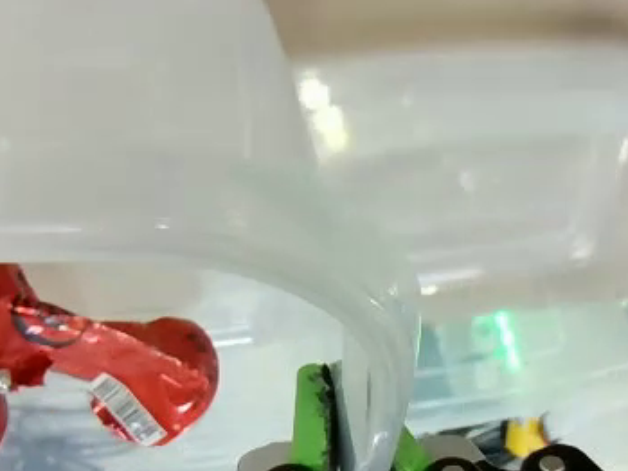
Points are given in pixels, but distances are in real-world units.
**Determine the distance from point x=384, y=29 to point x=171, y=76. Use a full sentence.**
The direct distance between point x=384, y=29 and point x=171, y=76 works out to 10.7 centimetres.

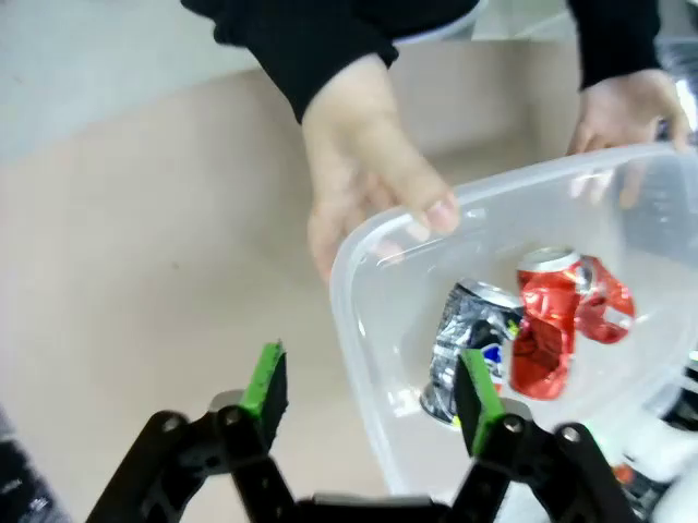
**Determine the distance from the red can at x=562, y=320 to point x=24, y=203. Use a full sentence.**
The direct distance between the red can at x=562, y=320 and point x=24, y=203 works out to 53.2 centimetres.

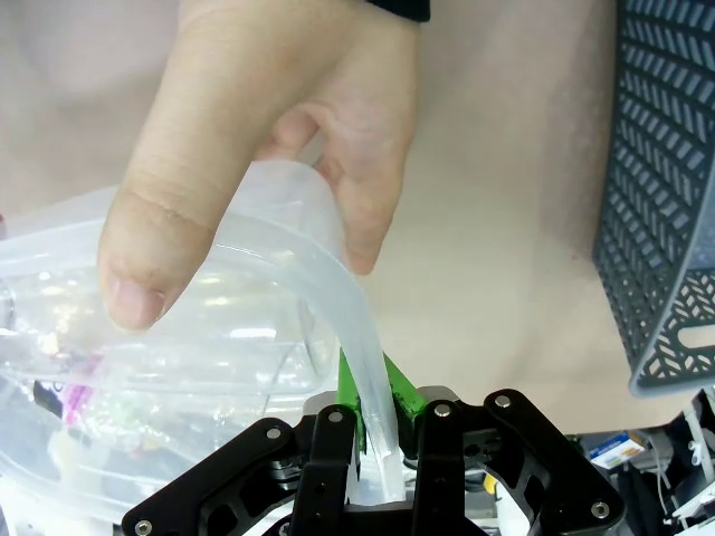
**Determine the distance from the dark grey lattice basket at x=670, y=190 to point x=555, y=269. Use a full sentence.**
The direct distance between the dark grey lattice basket at x=670, y=190 and point x=555, y=269 works out to 15.2 centimetres.

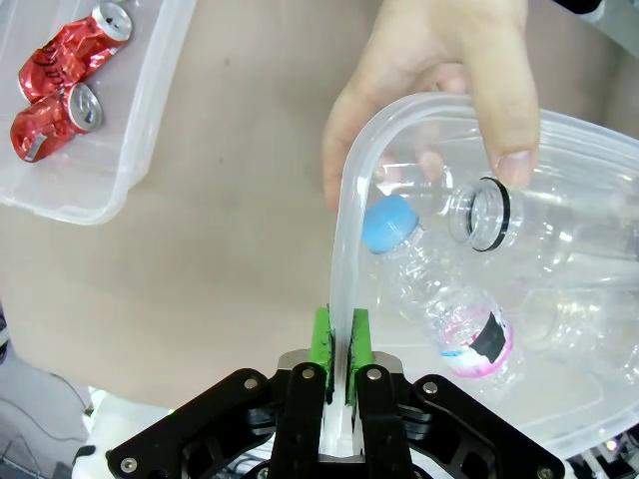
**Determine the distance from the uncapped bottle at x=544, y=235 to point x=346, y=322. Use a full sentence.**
The direct distance between the uncapped bottle at x=544, y=235 and point x=346, y=322 works out to 20.2 centimetres.

